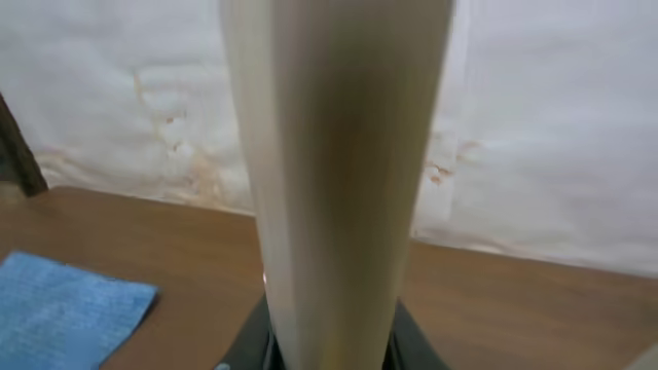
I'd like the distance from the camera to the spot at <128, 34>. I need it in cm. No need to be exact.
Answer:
49 centimeters
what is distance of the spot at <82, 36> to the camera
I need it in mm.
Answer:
527 millimeters
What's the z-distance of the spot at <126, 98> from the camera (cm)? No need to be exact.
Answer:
55 centimeters
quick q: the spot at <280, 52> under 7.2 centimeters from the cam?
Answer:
yep
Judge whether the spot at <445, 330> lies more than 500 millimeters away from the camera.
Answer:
nope
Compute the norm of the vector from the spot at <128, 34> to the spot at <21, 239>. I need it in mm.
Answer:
390 millimeters
